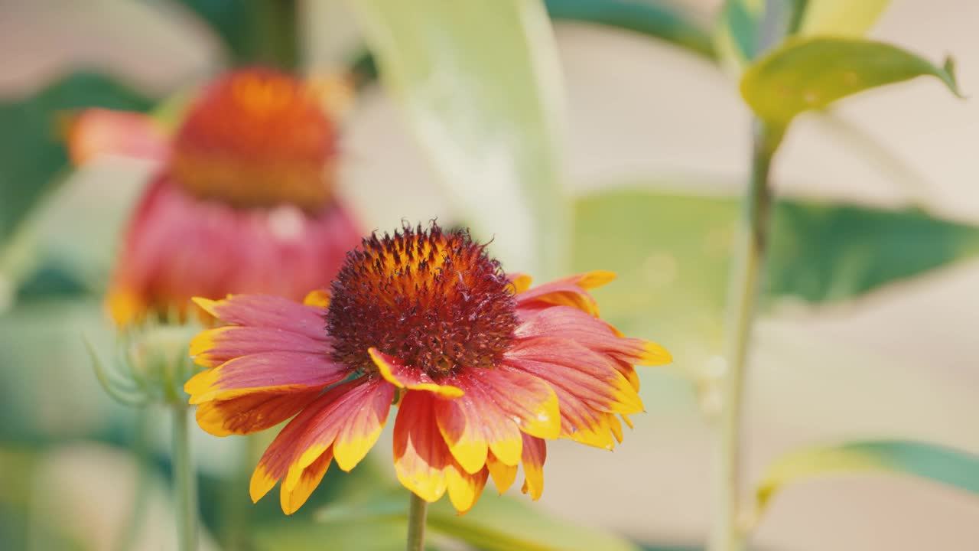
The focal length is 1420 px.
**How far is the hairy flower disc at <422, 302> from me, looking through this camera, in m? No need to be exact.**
About 0.20 m.

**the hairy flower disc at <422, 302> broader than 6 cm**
No.

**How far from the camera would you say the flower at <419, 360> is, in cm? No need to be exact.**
About 20 cm from the camera.

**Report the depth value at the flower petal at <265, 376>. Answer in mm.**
Roughly 186 mm from the viewpoint.

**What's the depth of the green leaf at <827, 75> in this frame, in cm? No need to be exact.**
Close to 25 cm.

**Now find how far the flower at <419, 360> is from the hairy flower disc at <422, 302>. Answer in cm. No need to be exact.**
My estimate is 1 cm.

